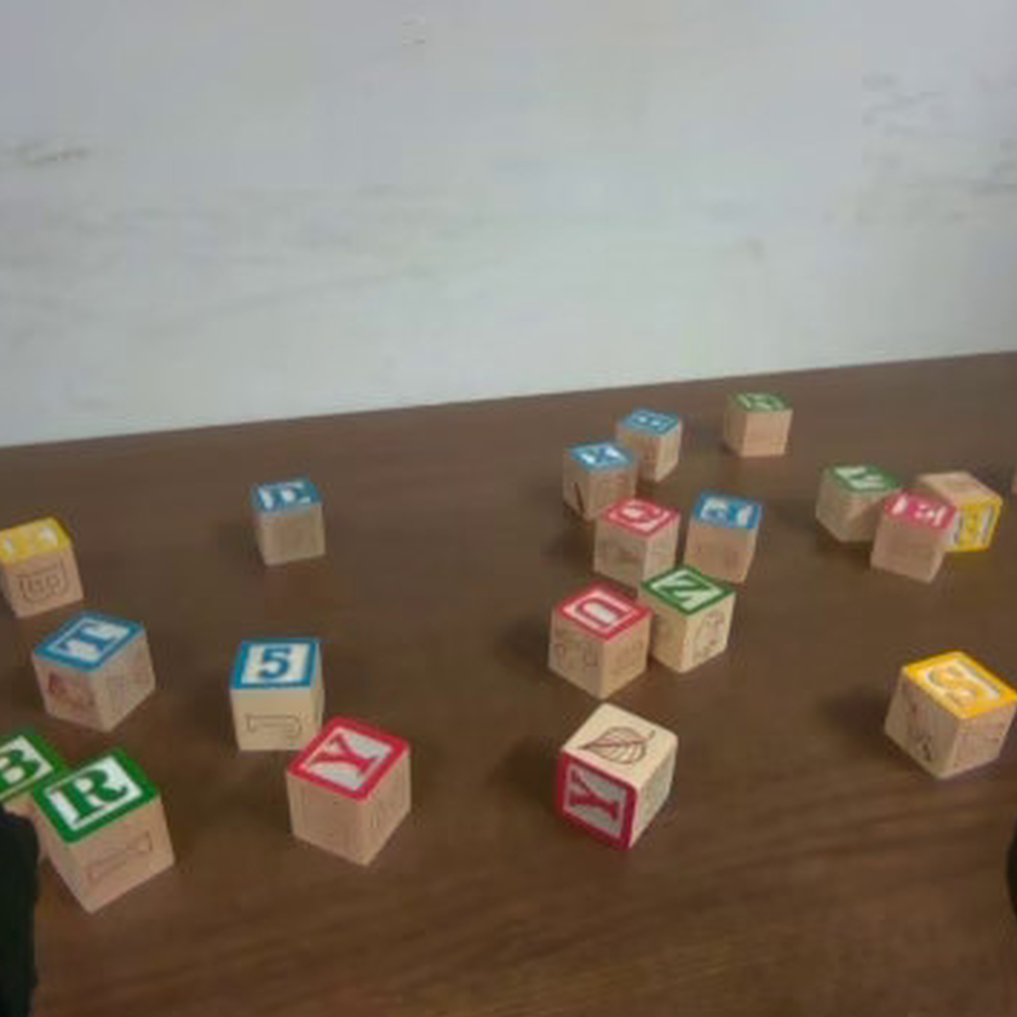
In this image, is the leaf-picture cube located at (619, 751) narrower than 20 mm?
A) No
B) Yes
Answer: A
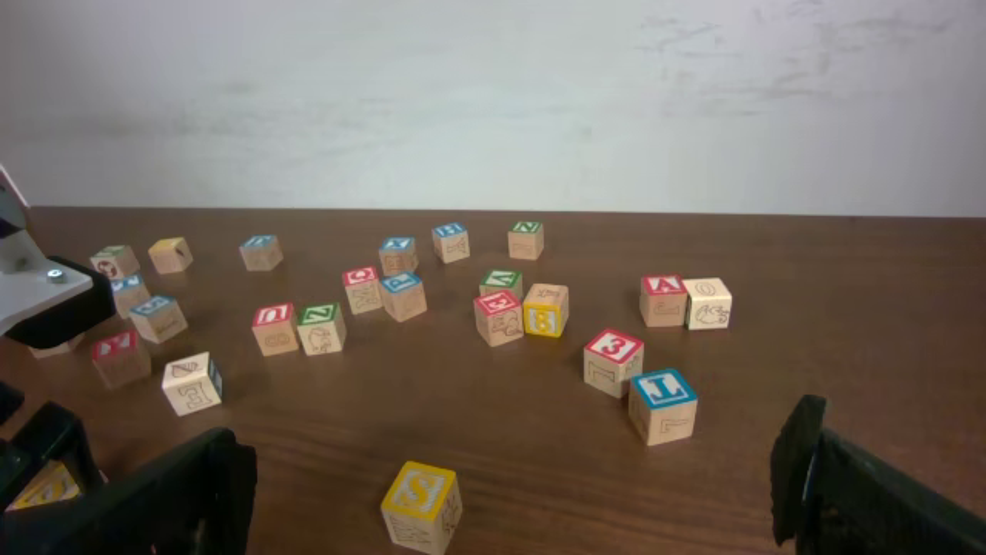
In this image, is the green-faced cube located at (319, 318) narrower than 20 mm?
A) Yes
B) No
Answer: B
